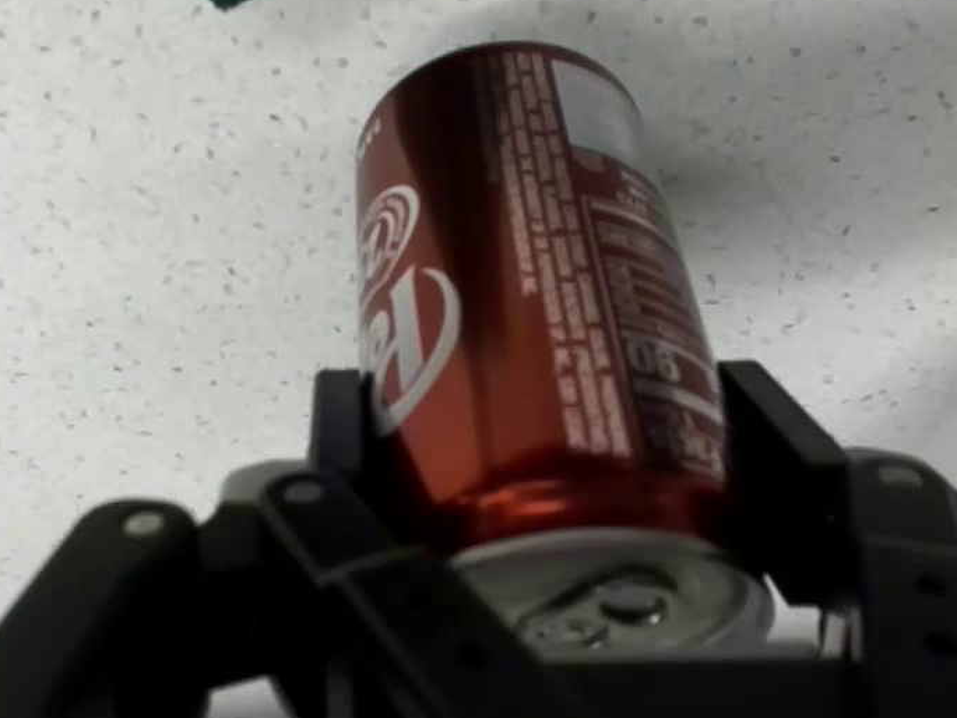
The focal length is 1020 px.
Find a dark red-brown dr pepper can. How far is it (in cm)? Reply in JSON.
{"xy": [544, 390], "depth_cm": 13.7}
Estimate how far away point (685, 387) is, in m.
0.14
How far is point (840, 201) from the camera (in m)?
0.26
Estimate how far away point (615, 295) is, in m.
0.15
